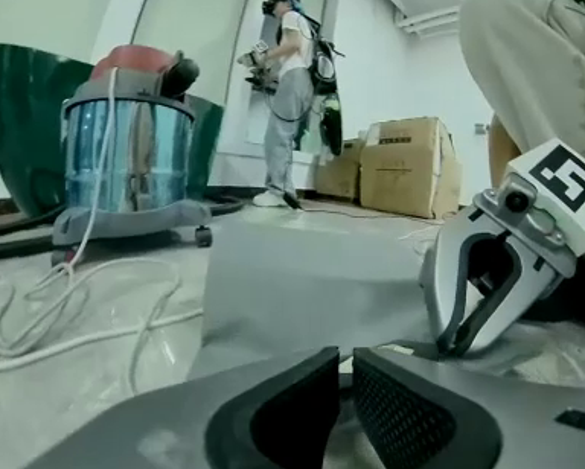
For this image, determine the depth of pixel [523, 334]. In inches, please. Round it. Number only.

8

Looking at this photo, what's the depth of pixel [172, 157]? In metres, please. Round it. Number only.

0.51

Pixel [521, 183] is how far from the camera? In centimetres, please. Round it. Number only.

12

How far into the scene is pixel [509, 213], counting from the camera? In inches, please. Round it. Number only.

5

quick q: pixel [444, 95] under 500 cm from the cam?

yes

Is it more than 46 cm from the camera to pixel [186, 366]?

no

